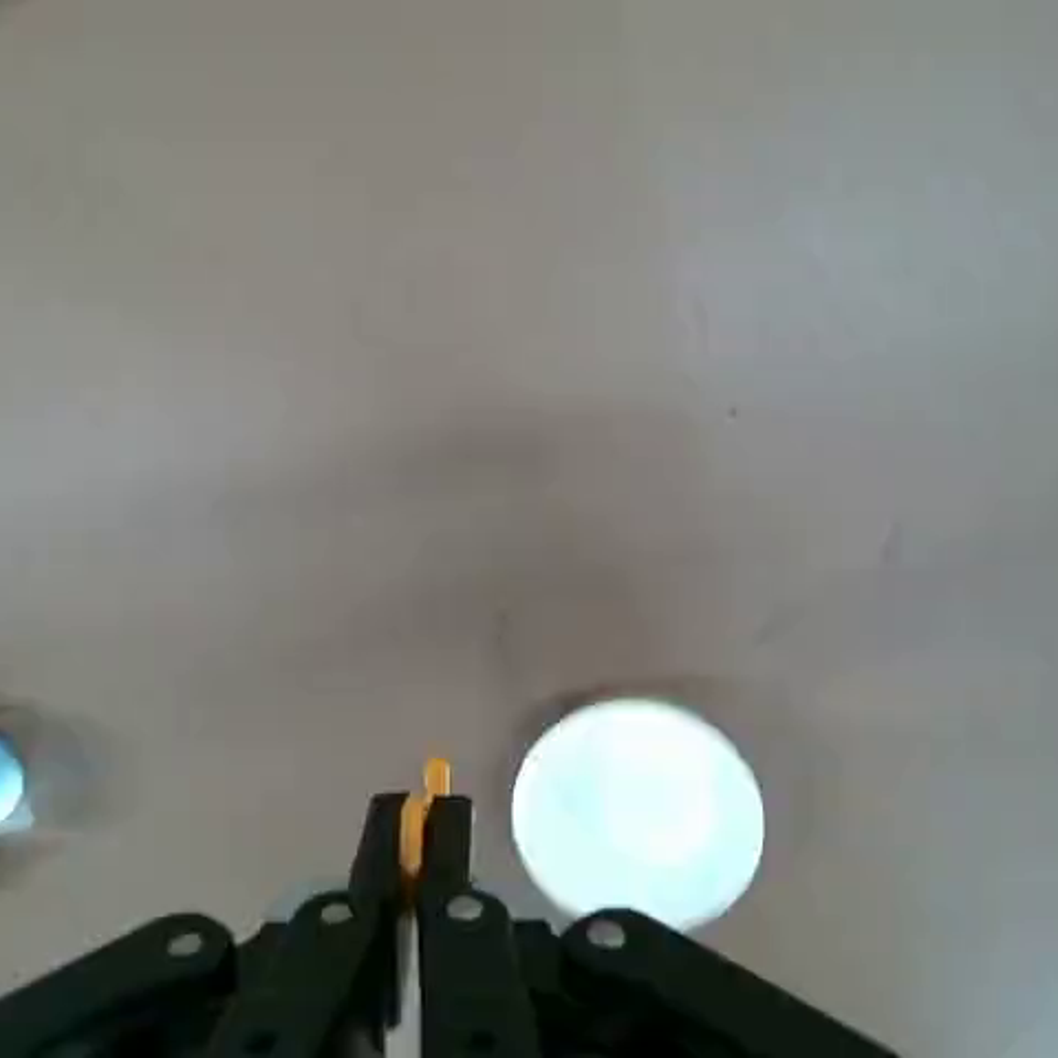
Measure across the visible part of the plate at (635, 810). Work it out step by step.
True size ≈ 12.0 cm
Edge pixels: (512, 794), (766, 826)
Size in the image = sqrt((766 - 512)^2 + (826 - 794)^2) = 256 px
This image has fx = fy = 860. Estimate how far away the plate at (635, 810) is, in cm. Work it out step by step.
Depth = focal length * true size / size in the image = 860 * 12.0 / 256 = 40.3 cm
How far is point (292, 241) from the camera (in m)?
0.436
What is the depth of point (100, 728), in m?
0.516
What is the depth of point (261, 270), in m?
0.442
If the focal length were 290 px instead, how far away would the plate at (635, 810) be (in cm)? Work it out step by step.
Depth = focal length * true size / size in the image = 290 * 12.0 / 256 = 13.6 cm
